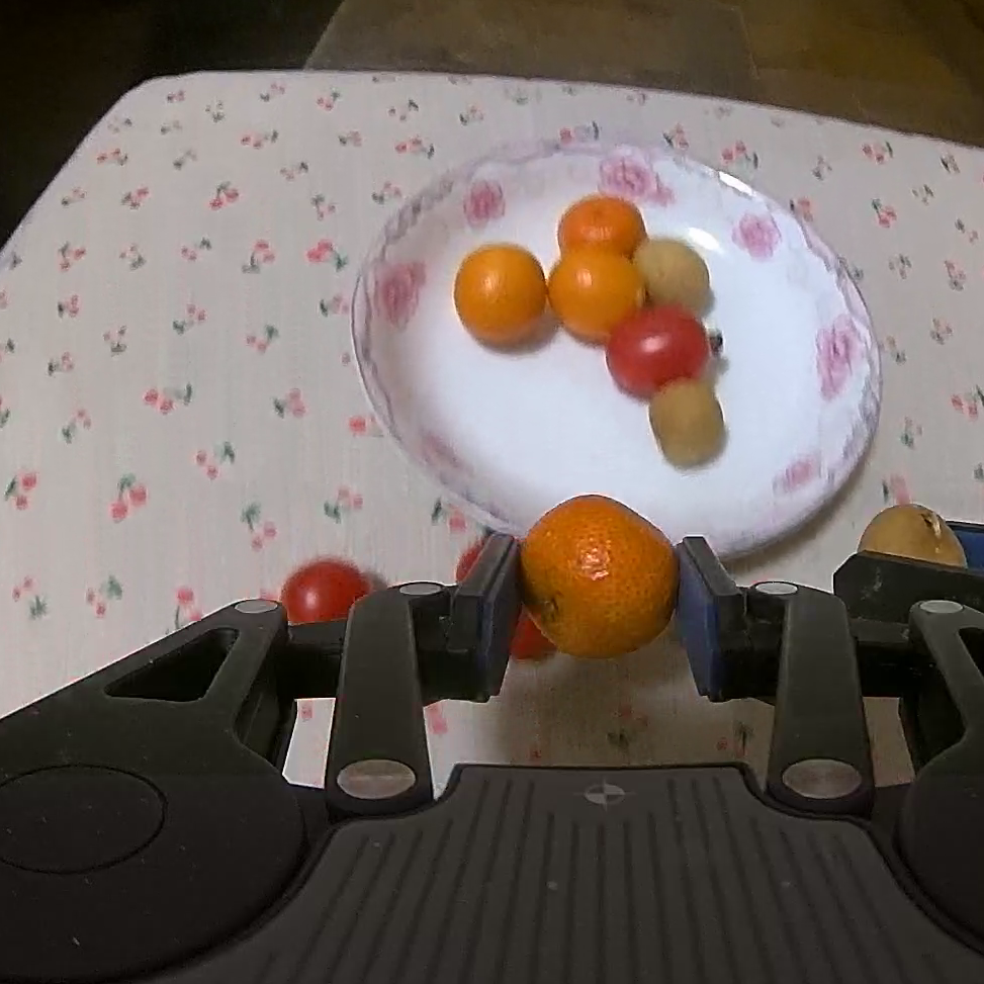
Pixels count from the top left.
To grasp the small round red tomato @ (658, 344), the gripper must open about 4 cm.
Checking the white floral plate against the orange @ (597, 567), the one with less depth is the orange.
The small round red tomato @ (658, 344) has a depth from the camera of 26 cm.
